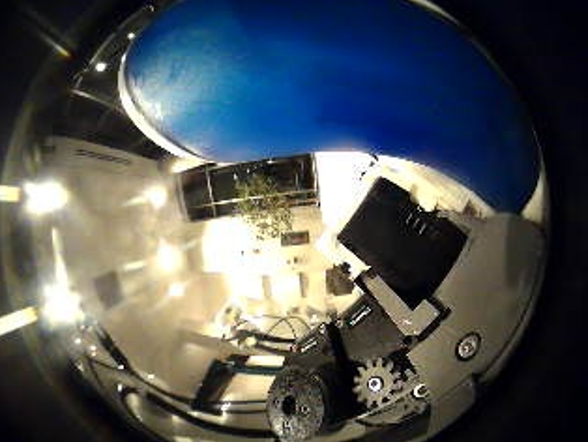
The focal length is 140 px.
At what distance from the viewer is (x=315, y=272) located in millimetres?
3379

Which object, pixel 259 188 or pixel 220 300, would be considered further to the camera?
pixel 220 300

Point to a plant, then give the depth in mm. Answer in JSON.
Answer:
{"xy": [263, 197], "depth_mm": 2459}

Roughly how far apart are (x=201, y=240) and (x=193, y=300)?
5.347 feet

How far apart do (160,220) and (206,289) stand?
6.929ft

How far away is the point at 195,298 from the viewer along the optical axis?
299.8 centimetres

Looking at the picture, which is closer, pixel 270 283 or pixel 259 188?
pixel 259 188

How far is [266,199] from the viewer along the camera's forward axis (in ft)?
8.11

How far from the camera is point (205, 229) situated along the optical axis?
3206 millimetres

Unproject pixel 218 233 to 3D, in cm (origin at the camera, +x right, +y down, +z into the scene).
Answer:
(-183.9, 30.4, 321.5)

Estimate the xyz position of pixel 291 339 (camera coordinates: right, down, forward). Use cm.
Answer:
(-0.8, 39.6, 39.0)

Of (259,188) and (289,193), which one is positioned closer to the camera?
(259,188)

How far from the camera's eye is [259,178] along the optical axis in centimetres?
244.3

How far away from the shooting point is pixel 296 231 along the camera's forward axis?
10.854 feet

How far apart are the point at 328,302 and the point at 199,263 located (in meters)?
3.76

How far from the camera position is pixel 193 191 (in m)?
3.21

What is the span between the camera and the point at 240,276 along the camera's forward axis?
3.28 metres

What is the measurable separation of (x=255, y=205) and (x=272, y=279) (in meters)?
1.93
